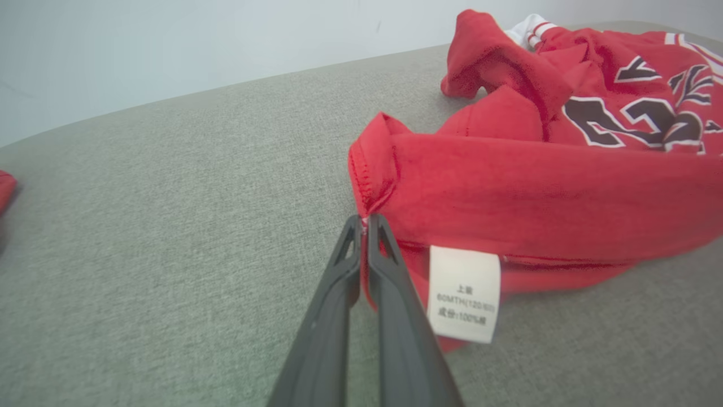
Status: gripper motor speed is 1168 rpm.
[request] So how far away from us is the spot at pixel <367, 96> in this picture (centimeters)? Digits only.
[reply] 24.4
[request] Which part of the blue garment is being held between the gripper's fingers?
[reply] The garment at the gripper's fingers is red rather than blue, and it is being held at an edge.
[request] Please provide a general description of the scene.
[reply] A dark two-fingered gripper holds the edge of a red garment lying on a grey surface. The garment has a white label near the gripper and black-and-white lettering toward the upper right. A small portion of something red is also visible at the left edge, and a pale background lies beyond the surface.
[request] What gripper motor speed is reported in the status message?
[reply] The reported gripper motor speed is 1168 rpm.
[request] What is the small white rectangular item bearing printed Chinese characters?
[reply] A clothing label
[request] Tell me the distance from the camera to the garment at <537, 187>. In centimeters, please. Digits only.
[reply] 11.6
